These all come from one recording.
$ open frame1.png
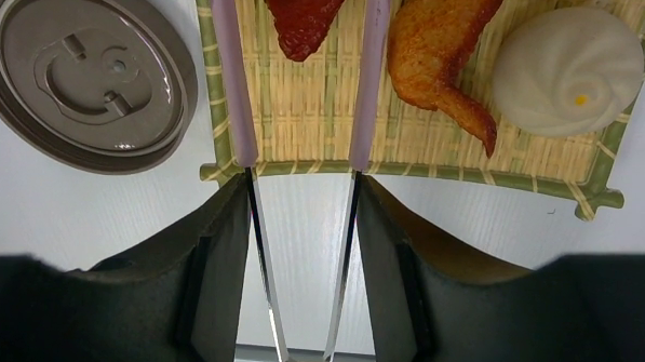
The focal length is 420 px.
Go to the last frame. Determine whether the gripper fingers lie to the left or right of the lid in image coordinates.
right
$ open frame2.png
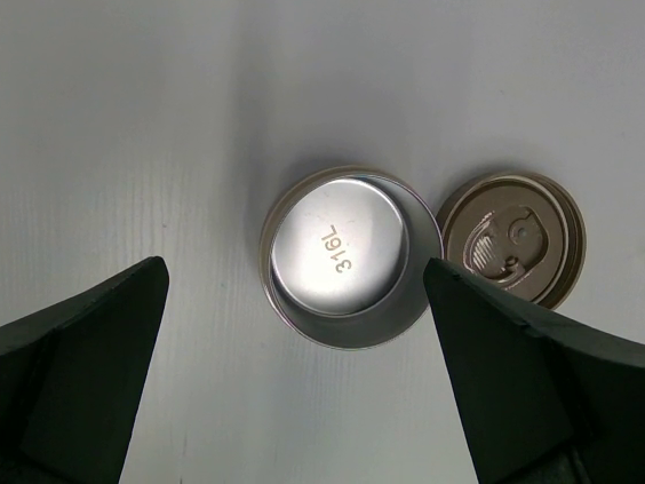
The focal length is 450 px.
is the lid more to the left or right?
right
